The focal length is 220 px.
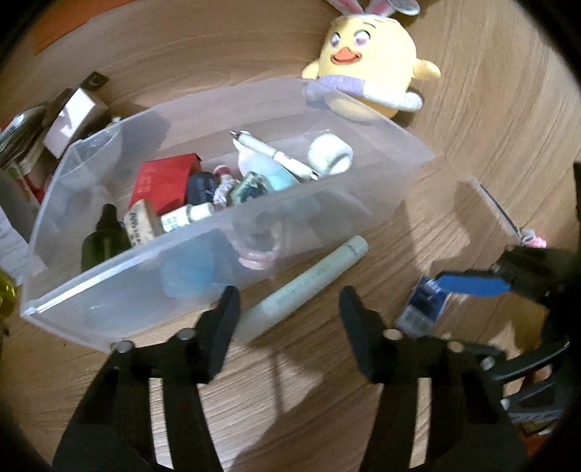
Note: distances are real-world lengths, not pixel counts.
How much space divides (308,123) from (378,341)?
0.236 m

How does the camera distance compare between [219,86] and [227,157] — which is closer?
[227,157]

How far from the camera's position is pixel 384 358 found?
0.065 metres

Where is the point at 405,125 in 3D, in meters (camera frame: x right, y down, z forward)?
(0.199, -0.190, 0.315)

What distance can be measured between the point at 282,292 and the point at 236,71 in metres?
0.310

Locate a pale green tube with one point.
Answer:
(309, 283)

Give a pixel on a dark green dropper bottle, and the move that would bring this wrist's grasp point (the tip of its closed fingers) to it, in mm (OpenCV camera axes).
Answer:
(105, 236), offset (-126, -34, -16)

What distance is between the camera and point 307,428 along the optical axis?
0.294 feet

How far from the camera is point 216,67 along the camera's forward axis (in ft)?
0.765

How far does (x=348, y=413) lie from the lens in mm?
95

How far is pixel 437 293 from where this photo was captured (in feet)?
0.426

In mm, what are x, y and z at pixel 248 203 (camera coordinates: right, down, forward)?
(-16, -12, 81)

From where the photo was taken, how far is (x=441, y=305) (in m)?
0.124

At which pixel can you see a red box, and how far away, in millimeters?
[165, 182], 155 millimeters

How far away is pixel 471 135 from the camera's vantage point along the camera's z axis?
0.734 feet

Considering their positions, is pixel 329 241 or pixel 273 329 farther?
pixel 329 241

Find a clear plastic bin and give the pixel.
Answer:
[327, 203]

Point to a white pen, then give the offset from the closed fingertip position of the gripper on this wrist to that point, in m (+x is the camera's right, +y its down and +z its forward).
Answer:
(276, 154), offset (-0.012, -0.104, 0.053)

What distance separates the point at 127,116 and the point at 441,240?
0.396 metres

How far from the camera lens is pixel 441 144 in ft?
0.918

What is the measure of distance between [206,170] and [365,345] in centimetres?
20.5
